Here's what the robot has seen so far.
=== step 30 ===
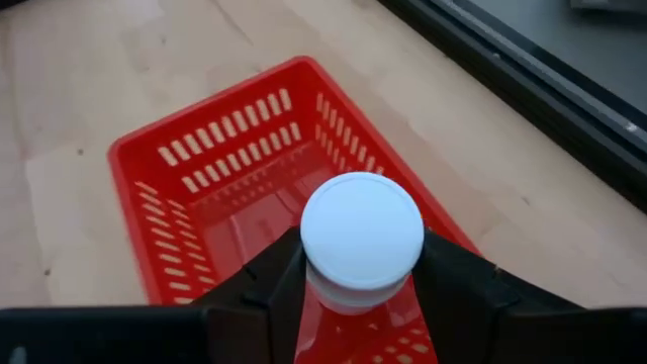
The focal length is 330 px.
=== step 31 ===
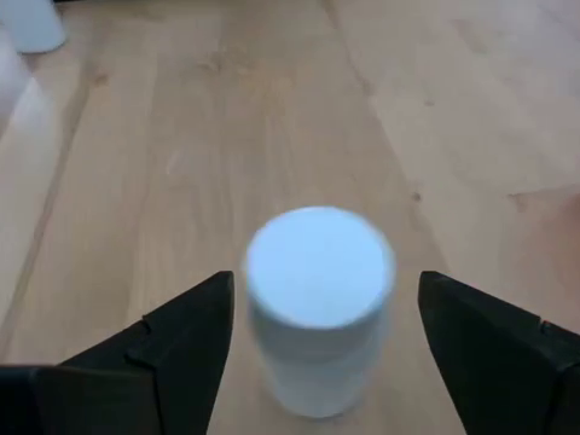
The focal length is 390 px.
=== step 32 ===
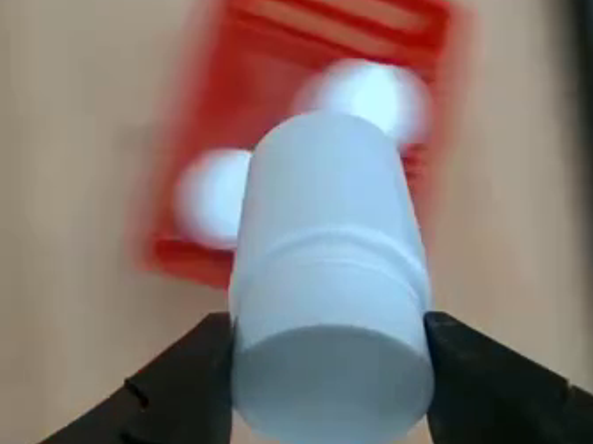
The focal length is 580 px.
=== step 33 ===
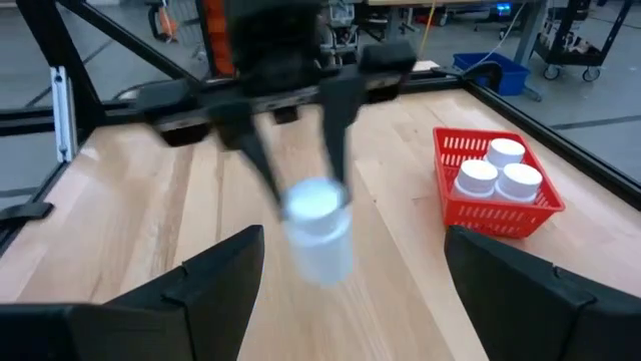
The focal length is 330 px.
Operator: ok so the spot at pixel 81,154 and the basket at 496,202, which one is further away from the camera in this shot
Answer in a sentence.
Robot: Between the spot at pixel 81,154 and the basket at 496,202, the object deeper in the scene is the spot at pixel 81,154.
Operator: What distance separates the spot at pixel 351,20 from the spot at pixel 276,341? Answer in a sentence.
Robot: The distance from the spot at pixel 351,20 to the spot at pixel 276,341 is 2.120 m.
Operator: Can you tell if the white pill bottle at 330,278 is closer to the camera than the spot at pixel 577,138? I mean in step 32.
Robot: yep
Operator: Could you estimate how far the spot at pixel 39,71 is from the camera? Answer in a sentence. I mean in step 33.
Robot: The z-distance from the camera to the spot at pixel 39,71 is 2.888 m.
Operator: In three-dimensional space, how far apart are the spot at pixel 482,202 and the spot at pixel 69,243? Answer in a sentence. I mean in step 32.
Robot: As the crow flies, the spot at pixel 482,202 to the spot at pixel 69,243 is 0.220 m.
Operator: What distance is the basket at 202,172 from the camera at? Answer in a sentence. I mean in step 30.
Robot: The estimated depth of the basket at 202,172 from the camera is 0.187 m.
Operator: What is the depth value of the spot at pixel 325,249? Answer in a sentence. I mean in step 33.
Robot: The range from the camera to the spot at pixel 325,249 is 0.195 m.
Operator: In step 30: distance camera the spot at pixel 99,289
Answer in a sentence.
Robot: The estimated depth of the spot at pixel 99,289 from the camera is 0.178 m.
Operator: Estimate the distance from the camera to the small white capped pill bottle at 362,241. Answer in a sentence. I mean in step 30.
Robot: From where the picture was taken, the small white capped pill bottle at 362,241 is about 0.090 m away.
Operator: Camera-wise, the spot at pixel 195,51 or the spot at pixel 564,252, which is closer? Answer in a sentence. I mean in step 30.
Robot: From the camera's viewpoint, the closer of the spot at pixel 195,51 and the spot at pixel 564,252 is the spot at pixel 564,252.
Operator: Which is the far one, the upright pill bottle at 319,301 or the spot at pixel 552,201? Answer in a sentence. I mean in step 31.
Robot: Of the upright pill bottle at 319,301 and the spot at pixel 552,201, the one sitting further away is the spot at pixel 552,201.
